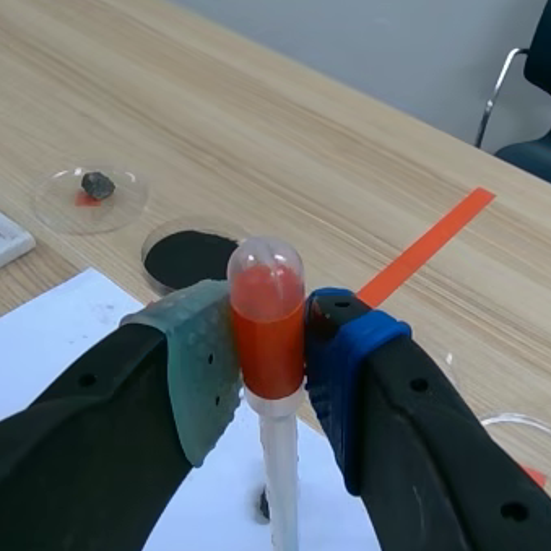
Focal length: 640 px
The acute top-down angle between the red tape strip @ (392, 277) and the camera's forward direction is 37 deg.
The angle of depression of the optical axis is 44 deg.
